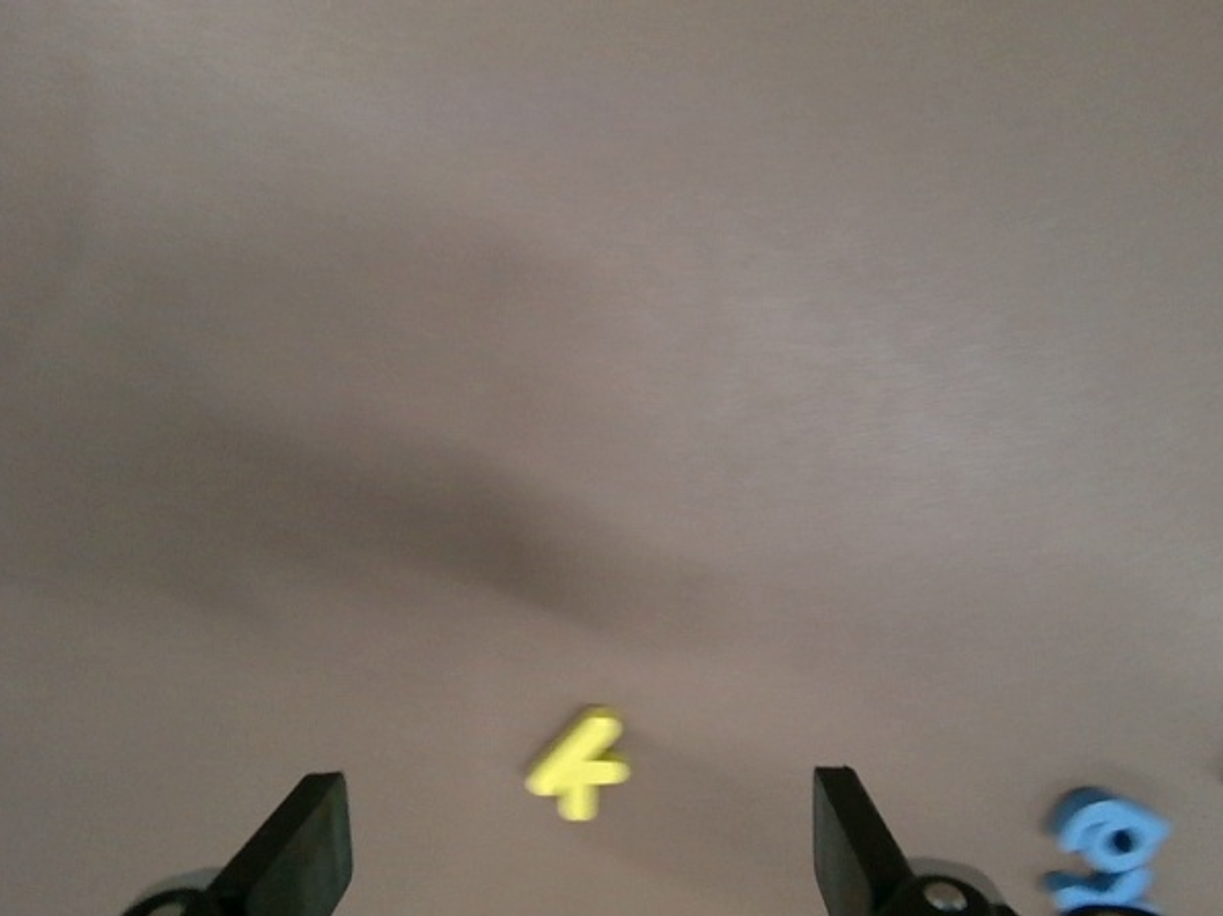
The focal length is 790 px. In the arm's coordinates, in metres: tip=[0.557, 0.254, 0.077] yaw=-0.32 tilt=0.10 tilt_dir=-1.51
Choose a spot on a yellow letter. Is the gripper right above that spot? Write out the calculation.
Yellow letter: pixel (577, 763)
Going straight down, the gripper lands at: (586, 626)
Offset right in the picture: about -0.004 m
Offset up in the picture: about -0.042 m
Picture right, in the arm's axes = (cos(yaw), sin(yaw)) = (cos(-0.32), sin(-0.32)) = (0.949, -0.315)
Picture up, in the arm's axes = (-sin(yaw), cos(yaw)) = (0.315, 0.949)
Move = offset right * picture right + offset up * picture up = -0.004 * (0.949, -0.315) + (-0.042) * (0.315, 0.949) = (-0.017, -0.039) m
Target = tip + move = (0.557, 0.254) + (-0.017, -0.039) = (0.540, 0.215) m
Length of the move = sqrt((-0.017)^2 + (-0.039)^2) = 0.043 m
Lined up (within 0.02 m)? 0.043 >= 0.02, so no
